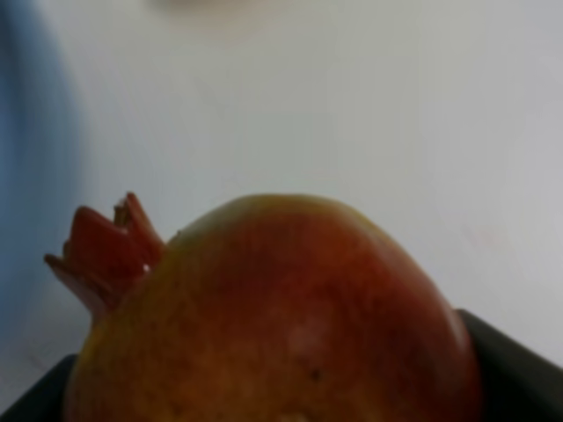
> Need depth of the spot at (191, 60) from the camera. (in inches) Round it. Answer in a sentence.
Along the camera's viewing axis, the spot at (191, 60) is 8 in out.
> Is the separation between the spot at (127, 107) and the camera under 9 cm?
No.
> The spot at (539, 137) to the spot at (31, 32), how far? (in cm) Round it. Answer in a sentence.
distance from the spot at (539, 137) to the spot at (31, 32) is roughly 19 cm
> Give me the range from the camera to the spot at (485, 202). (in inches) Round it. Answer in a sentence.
From the lens, the spot at (485, 202) is about 8 in away.
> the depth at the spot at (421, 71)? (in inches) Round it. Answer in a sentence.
The depth of the spot at (421, 71) is 8 in.
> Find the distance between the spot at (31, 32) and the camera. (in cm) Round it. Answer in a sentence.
From the viewpoint of this photo, the spot at (31, 32) is 20 cm away.
